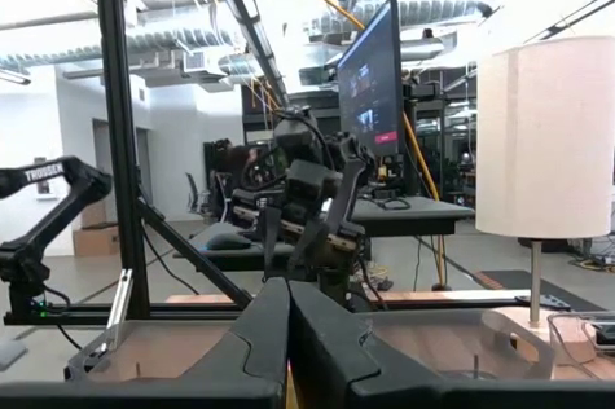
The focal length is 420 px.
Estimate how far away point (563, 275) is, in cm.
329.4
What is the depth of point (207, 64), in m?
5.12
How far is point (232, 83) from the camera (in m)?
5.16
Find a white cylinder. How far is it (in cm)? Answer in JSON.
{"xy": [548, 87], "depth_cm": 50.2}
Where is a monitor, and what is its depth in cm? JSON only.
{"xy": [370, 84], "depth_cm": 118.9}
